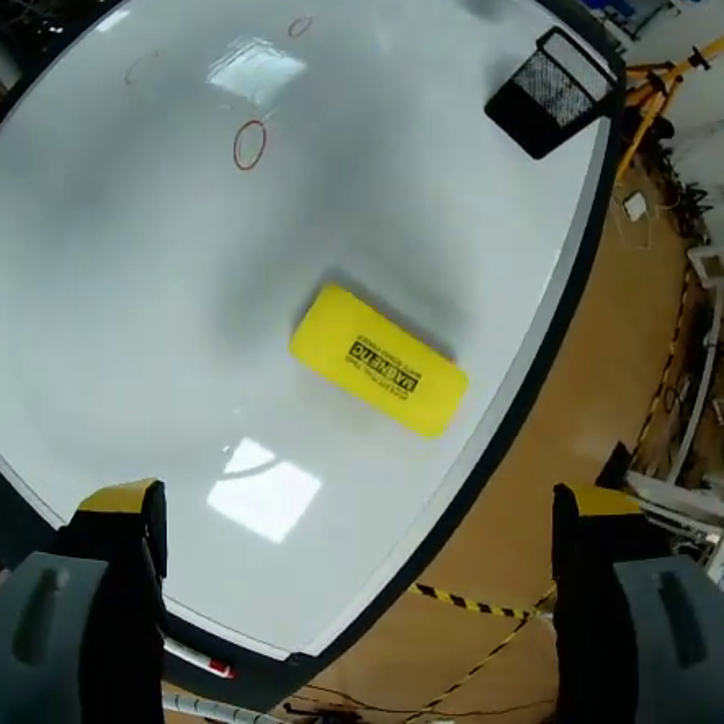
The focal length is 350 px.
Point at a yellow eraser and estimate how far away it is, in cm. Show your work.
Position in the image: (345, 340)
Opposite edges: (306, 316), (454, 409)
Apparent span = √((454 − 306)² + (409 − 316)²) = 175 px
Actual span ≈ 10.8 cm
Depth = focal length × actual span ÷ apparent span = 350 × 10.8 ÷ 175 = 21.6 cm
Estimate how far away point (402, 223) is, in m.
0.232
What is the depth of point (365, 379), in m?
0.199
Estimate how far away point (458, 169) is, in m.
0.242
